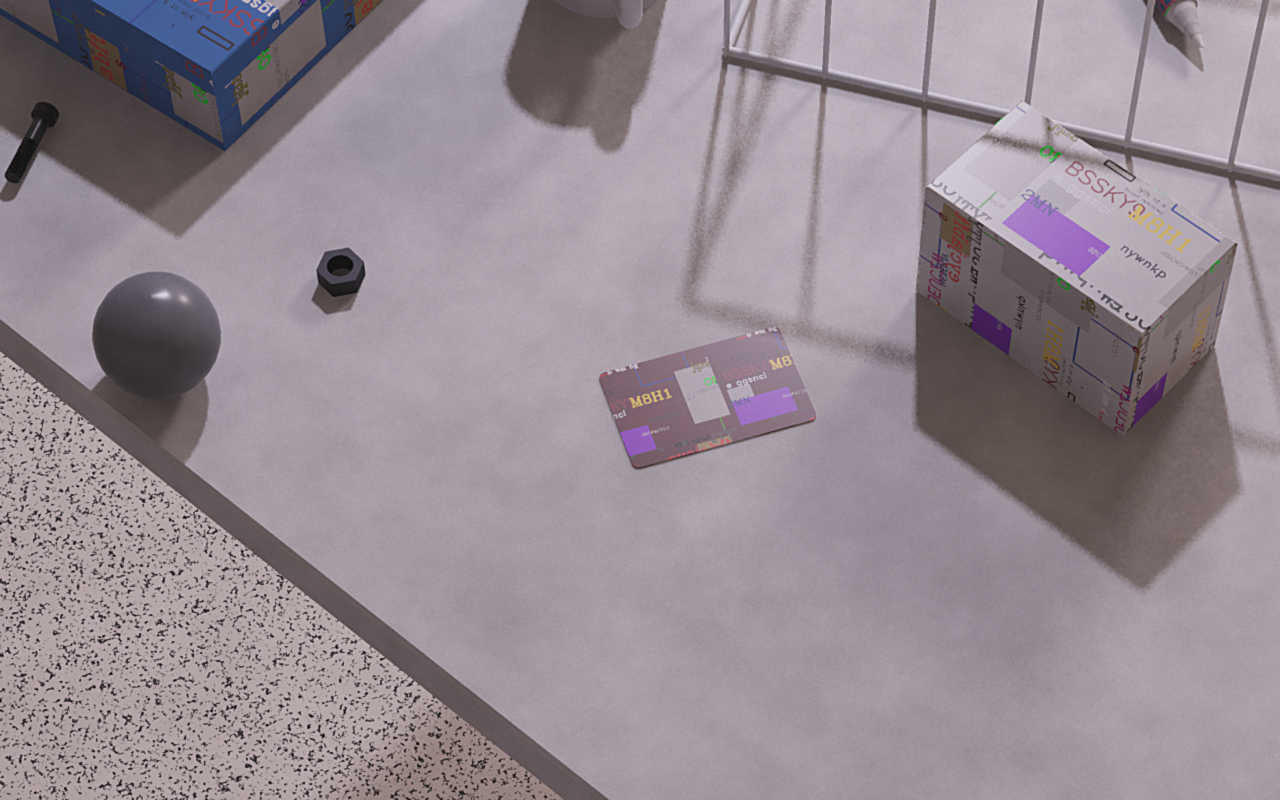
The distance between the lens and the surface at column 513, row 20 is 1.60 metres.
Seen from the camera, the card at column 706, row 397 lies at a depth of 1.47 metres.
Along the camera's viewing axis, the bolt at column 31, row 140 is 1.55 metres out.
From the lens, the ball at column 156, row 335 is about 1.43 metres away.
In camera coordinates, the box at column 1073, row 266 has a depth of 1.42 metres.
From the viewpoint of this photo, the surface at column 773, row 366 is 1.48 metres away.
